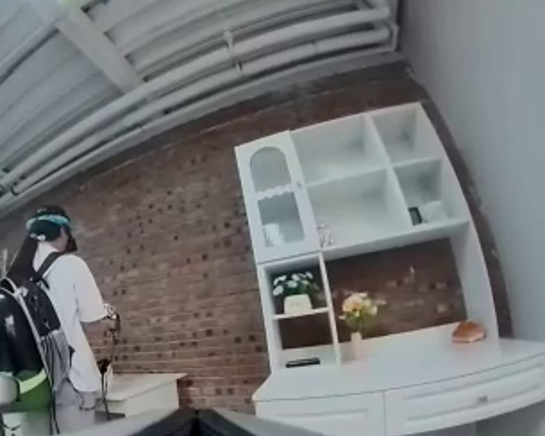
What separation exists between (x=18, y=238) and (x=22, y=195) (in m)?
0.480

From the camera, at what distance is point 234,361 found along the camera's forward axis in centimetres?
137.6

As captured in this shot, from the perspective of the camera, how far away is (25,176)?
1.879 meters

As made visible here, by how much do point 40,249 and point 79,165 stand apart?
156.6 centimetres

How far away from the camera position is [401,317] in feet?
4.442

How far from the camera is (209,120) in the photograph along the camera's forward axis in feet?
6.543

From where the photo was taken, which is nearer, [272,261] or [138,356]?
[272,261]

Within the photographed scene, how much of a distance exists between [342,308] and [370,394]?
719 millimetres

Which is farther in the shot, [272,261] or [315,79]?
[315,79]

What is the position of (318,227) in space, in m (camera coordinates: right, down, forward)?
(0.226, 0.045, 1.352)

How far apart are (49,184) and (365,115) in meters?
2.697

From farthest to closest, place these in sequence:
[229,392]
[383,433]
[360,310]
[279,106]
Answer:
[279,106], [229,392], [360,310], [383,433]

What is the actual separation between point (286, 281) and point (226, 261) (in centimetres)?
49.4

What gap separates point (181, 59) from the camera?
75.29 inches

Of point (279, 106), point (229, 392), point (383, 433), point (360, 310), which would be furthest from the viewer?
point (279, 106)

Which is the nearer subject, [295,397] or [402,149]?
[295,397]

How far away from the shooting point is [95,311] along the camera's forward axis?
0.828 meters

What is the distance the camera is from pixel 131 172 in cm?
195.5

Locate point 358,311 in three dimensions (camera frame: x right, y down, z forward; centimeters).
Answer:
(38.0, 38.5, 113.0)

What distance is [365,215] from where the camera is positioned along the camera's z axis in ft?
4.899

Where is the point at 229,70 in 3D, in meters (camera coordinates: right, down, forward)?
(-0.239, -0.978, 1.722)

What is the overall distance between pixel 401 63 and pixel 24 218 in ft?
11.984

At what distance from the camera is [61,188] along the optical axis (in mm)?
2067
